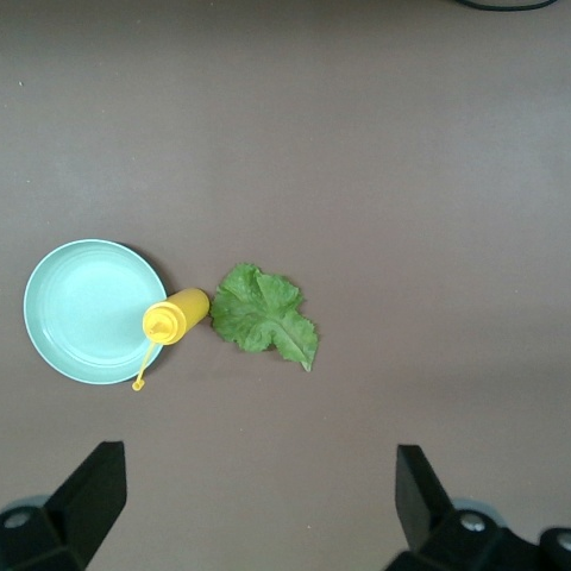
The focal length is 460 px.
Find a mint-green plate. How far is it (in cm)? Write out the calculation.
Location: (91, 292)
Edge pixels: (66, 375), (113, 243)
Apparent size = √((113 - 66)² + (375 - 243)²) = 140 px
Physical size ≈ 19.6 cm
Distance from the camera = focal length × physical size / apparent size = 460 × 19.6 / 140 = 64.4 cm
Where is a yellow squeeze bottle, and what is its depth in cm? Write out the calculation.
Location: (169, 318)
Edge pixels: (142, 318), (172, 344)
Apparent size = √((172 - 142)² + (344 - 318)²) = 40 px
Physical size ≈ 4.1 cm
Distance from the camera = focal length × physical size / apparent size = 460 × 4.1 / 40 = 47.1 cm
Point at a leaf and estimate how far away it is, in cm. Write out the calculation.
Location: (253, 308)
Edge pixels: (214, 296), (314, 329)
Apparent size = √((314 - 214)² + (329 - 296)²) = 105 px
Physical size ≈ 14.2 cm
Distance from the camera = focal length × physical size / apparent size = 460 × 14.2 / 105 = 62.2 cm
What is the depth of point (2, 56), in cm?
59.9
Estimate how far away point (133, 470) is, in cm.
67.3
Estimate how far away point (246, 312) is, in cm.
62.6
